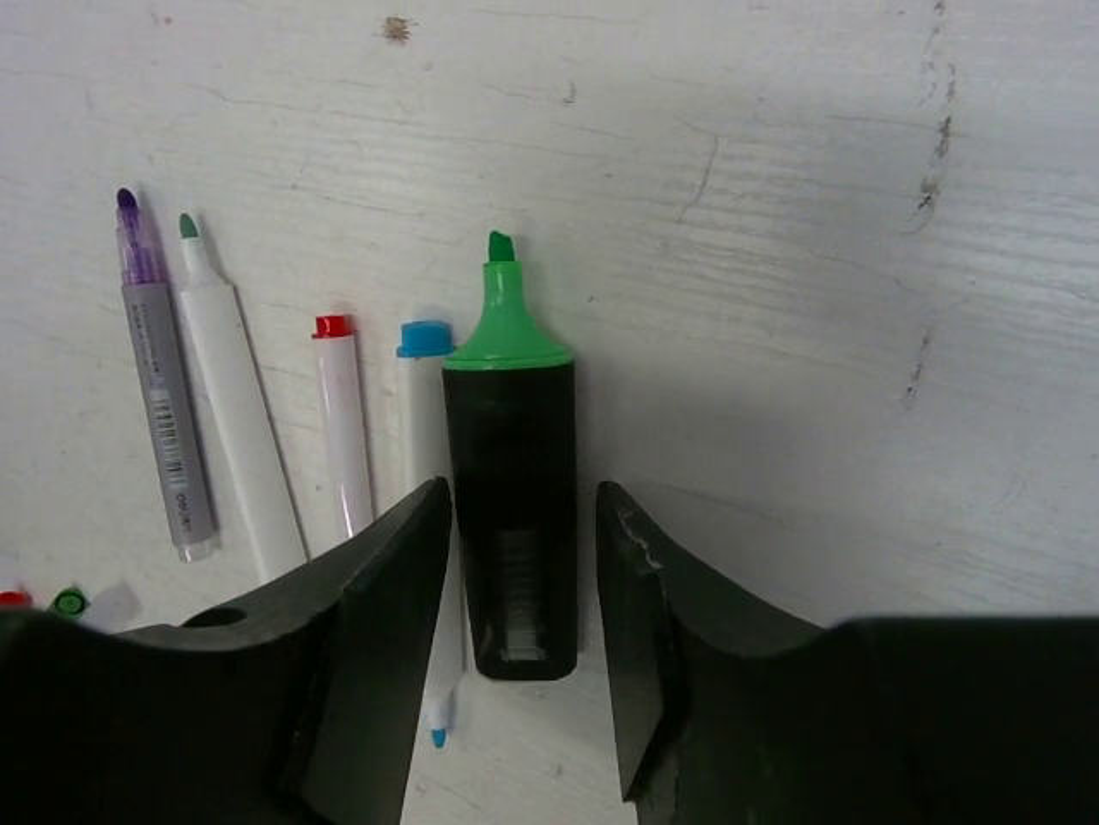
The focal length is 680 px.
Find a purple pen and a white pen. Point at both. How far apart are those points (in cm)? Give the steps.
Purple pen: pixel (146, 296), depth ~ 18.3 cm
White pen: pixel (208, 299), depth ~ 17.4 cm
Difference across the image ~ 2.2 cm
Depth difference = 18.3 - 17.4 = 0.9 cm
Straight-line distance = sqrt(difference across the image**2 + depth difference**2) = sqrt(2.2**2 + 0.9**2) = 2.4 cm
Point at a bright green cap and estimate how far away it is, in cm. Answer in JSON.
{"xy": [505, 342], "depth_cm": 13.8}
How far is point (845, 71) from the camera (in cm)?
11.6
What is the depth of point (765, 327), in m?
0.130
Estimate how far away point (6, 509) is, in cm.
24.7
